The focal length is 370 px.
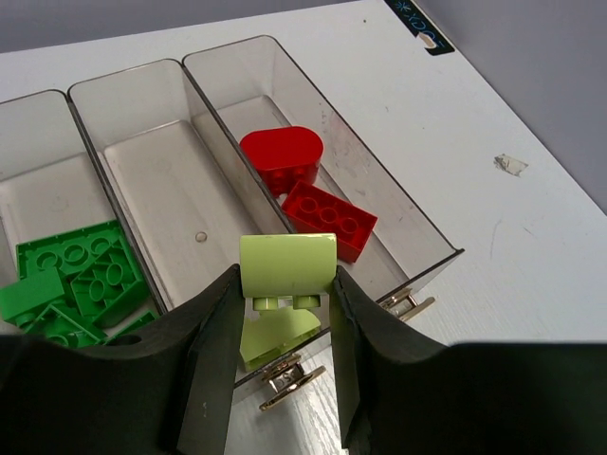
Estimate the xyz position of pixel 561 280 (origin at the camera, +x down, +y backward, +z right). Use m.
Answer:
(0.037, -0.287, 0.201)

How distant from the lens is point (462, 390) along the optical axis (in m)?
0.034

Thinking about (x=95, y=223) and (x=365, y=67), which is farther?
(x=365, y=67)

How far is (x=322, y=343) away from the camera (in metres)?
0.204

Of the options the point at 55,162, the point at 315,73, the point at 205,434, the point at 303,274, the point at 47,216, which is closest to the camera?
the point at 205,434

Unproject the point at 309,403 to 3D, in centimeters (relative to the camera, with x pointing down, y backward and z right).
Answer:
(10.3, -22.5, 0.4)

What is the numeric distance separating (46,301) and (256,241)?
0.154 metres

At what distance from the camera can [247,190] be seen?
0.254 m

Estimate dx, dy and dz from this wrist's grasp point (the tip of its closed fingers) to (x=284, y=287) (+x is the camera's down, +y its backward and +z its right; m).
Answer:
(0.002, 0.024, 0.000)

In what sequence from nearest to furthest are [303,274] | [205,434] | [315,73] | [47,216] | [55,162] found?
[205,434]
[303,274]
[47,216]
[55,162]
[315,73]

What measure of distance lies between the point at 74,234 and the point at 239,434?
0.165 metres

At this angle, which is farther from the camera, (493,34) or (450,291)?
(493,34)

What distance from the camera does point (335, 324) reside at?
0.375 ft

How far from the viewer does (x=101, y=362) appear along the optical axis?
0.043 metres

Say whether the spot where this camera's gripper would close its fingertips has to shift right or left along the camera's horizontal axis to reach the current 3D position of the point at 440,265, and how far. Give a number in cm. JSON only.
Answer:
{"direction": "right", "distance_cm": 8.2}

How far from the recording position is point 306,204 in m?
0.269

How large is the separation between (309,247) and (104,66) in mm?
330

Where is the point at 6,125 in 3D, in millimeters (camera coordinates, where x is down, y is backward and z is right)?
(-70, -241, -195)

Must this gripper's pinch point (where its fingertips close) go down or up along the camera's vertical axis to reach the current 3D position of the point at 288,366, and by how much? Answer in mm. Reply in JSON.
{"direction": "down", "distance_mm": 51}

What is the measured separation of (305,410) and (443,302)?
0.403 feet

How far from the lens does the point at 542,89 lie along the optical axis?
34.7 cm

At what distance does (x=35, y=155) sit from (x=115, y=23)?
0.197m

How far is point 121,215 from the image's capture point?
0.203 m

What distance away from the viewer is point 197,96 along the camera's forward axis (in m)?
0.260

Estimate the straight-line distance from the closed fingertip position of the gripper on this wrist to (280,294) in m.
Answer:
0.023

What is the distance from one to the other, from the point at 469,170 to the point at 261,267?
10.76 inches

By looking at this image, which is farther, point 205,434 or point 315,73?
point 315,73
